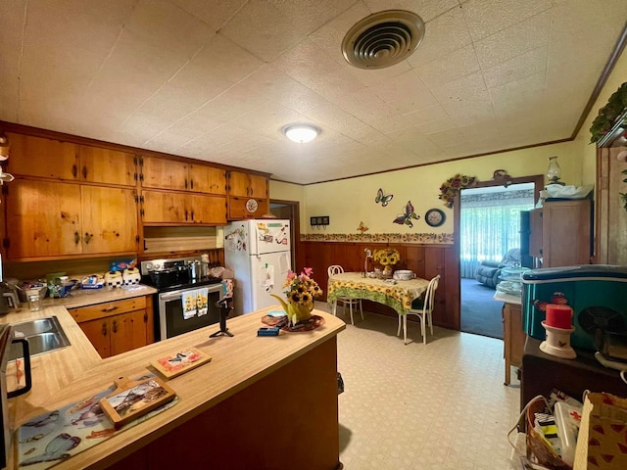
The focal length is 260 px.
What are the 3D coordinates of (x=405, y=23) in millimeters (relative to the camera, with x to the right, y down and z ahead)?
(423, -976, 1203)

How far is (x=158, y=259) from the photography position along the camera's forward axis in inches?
132

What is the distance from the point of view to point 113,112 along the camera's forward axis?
201 cm

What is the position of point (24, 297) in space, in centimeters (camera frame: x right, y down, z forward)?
(-249, 53, 224)

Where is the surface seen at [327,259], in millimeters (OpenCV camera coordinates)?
(274, 482, 5020)

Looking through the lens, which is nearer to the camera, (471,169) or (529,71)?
(529,71)

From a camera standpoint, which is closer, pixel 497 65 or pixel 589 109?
pixel 497 65

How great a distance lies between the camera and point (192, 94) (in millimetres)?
1771

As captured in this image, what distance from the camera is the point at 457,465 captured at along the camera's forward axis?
1.60 m

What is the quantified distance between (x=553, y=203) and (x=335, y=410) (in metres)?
2.37

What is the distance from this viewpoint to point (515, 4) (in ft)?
3.65

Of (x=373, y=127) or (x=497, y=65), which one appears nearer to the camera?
(x=497, y=65)

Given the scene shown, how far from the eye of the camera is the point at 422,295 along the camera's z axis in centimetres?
345

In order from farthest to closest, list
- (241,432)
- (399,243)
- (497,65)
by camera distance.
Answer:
(399,243) → (497,65) → (241,432)

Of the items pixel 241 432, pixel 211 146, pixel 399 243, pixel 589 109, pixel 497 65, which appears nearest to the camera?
pixel 241 432

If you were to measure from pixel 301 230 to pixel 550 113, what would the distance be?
402 centimetres

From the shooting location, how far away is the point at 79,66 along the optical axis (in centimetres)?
145

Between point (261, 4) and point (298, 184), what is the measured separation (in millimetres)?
4171

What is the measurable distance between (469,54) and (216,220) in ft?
10.6

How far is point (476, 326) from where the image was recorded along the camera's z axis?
12.4 feet

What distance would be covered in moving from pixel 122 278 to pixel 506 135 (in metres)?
4.41

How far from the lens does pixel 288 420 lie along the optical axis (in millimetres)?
1263

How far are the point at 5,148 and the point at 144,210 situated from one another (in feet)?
4.10
